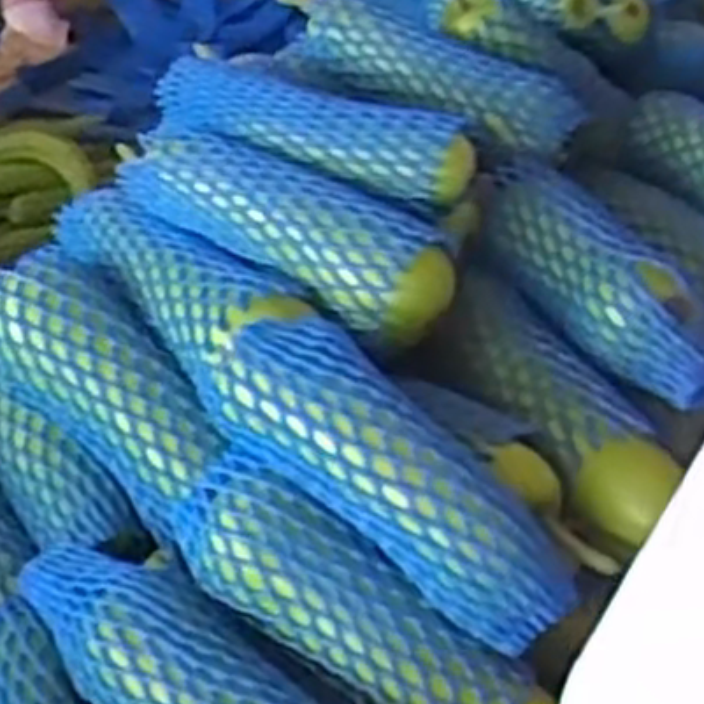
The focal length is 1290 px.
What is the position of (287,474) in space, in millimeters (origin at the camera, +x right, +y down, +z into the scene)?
(-35, 66, 690)

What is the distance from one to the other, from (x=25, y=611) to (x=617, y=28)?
2.111 ft

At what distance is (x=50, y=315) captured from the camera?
79.3 centimetres

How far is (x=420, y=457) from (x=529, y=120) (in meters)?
0.311

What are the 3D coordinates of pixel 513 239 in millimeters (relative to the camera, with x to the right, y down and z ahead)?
(106, -74, 851)

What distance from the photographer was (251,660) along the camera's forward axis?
674mm

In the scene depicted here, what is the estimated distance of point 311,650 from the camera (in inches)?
26.81

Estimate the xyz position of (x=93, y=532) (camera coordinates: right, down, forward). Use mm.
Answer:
(-161, 112, 802)

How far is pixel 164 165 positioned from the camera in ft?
2.718

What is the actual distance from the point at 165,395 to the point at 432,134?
22.6 centimetres

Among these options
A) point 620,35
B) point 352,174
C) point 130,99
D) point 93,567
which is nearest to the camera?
point 93,567

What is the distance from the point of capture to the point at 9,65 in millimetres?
1992

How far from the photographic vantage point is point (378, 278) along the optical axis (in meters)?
0.747

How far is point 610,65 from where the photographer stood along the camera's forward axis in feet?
3.353

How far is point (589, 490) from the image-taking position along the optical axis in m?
0.720

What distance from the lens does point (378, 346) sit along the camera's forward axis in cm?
77.0

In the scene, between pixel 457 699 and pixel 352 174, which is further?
pixel 352 174

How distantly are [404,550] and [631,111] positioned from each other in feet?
1.474

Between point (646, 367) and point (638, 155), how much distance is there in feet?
0.860

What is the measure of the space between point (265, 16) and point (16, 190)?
552 millimetres

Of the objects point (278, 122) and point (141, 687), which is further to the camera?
point (278, 122)

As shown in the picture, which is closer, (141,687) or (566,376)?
(141,687)

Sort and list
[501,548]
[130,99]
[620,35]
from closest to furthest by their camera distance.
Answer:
1. [501,548]
2. [620,35]
3. [130,99]
